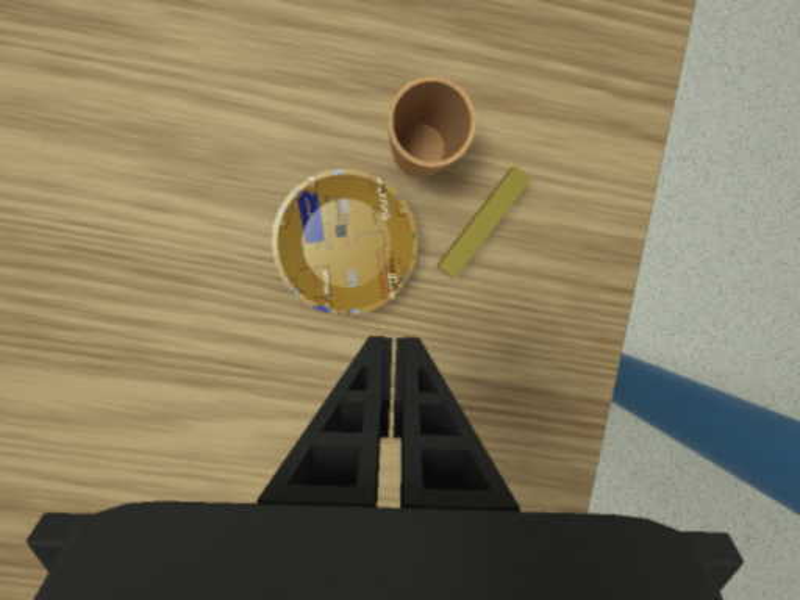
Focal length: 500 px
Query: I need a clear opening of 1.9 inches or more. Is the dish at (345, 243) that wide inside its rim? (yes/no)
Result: yes
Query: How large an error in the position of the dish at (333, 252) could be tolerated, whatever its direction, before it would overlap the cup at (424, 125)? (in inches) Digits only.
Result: 0.6
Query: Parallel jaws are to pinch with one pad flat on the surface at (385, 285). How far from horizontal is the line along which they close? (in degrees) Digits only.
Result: 43
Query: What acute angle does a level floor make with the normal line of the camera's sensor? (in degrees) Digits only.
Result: 84
